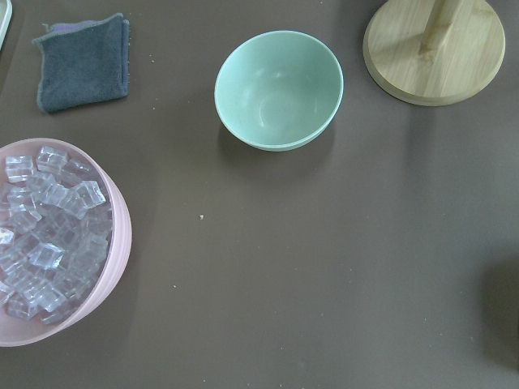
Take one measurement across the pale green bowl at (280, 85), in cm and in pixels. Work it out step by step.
Real size ≈ 13.3 cm
Opposite edges: (234, 134), (324, 44)
Size in the image = √((324 − 234)² + (134 − 44)²) = 127 px
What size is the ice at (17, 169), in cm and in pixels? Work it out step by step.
Real size ≈ 2.8 cm
Opposite edges: (5, 170), (33, 168)
Size in the image = √((33 − 5)² + (170 − 168)²) = 28 px
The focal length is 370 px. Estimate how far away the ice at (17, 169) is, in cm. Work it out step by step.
Depth = focal length × real size / size in the image = 370 × 2.8 / 28 = 37.0 cm
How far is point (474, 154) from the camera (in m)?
0.40
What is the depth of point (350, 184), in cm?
41.0
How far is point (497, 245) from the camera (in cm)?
37.1
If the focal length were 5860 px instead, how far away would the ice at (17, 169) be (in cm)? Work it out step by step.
Depth = focal length × real size / size in the image = 5860 × 2.8 / 28 = 586.0 cm
